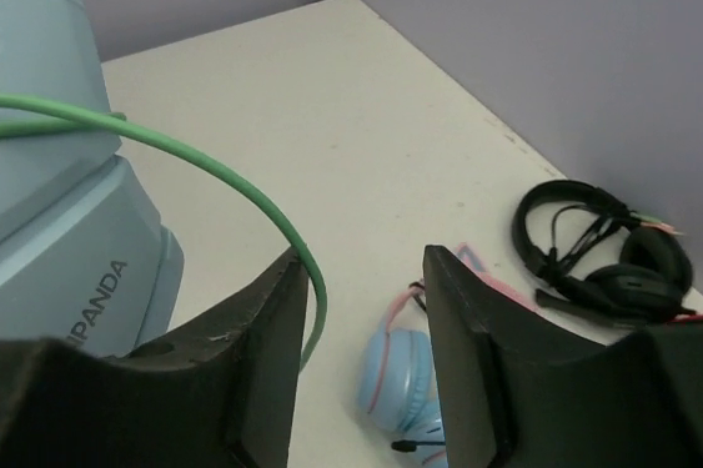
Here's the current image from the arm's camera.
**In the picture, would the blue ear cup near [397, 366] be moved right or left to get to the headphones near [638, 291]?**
right

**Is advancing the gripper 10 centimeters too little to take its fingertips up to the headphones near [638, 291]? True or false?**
True.

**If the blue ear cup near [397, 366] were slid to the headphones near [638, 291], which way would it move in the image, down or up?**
up

